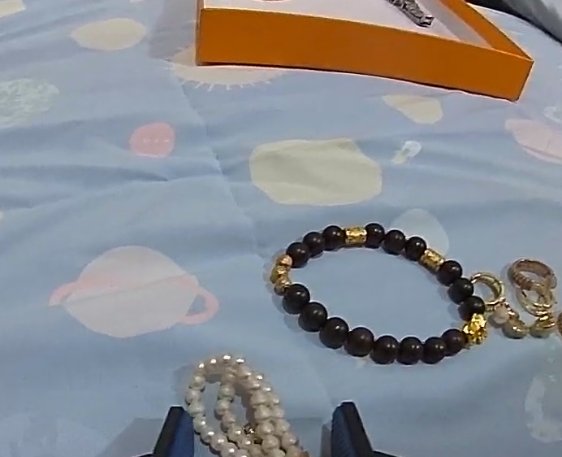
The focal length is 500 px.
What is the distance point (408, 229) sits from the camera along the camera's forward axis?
0.609 feet

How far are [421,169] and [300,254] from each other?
3.27 inches

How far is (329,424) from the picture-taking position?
12.6cm

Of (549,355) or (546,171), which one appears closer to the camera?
(549,355)

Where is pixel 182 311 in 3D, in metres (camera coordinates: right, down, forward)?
(-0.030, 0.025, 0.146)

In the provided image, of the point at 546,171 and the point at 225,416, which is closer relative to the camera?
the point at 225,416

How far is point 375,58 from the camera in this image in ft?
0.892

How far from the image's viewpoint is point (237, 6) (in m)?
0.343

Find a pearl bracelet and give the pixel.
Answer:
[259,452]

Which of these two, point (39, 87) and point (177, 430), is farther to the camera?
point (39, 87)

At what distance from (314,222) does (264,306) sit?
43 millimetres

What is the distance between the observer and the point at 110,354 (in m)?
0.132

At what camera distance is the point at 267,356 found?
139 millimetres

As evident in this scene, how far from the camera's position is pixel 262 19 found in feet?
0.818

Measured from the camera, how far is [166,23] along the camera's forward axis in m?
0.303

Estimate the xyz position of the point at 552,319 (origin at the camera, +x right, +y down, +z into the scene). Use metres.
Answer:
(0.100, 0.030, 0.162)

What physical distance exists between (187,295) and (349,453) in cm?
7.4

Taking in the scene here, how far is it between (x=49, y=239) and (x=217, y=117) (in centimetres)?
9.8
